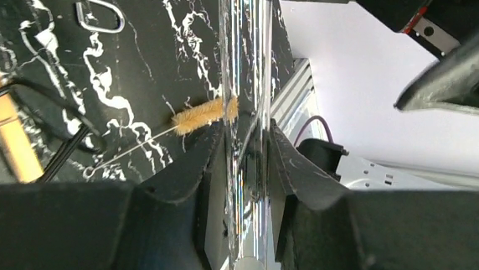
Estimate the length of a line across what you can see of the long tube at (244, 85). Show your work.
Physical span ≈ 1.8 cm
Opposite edges: (222, 85), (270, 85)
Span in the image = 270 - 222 = 48 px
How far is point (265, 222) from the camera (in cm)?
13.0
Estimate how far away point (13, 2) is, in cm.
24.7
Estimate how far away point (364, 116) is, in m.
0.757
